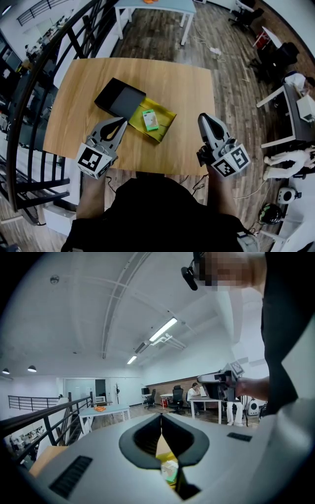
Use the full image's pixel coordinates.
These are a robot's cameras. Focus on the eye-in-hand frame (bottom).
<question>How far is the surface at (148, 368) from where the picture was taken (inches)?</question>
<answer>Somewhere near 206.4 inches.</answer>
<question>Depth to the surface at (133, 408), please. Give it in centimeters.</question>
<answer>Estimated at 419.4 centimeters.</answer>
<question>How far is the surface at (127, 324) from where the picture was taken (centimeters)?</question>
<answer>Looks like 221.4 centimeters.</answer>
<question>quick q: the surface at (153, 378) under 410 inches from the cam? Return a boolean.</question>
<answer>True</answer>
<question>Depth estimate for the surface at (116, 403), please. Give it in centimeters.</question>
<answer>433.6 centimeters, roughly.</answer>
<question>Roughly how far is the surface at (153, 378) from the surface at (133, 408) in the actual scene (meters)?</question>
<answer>Roughly 2.318 meters in a straight line.</answer>
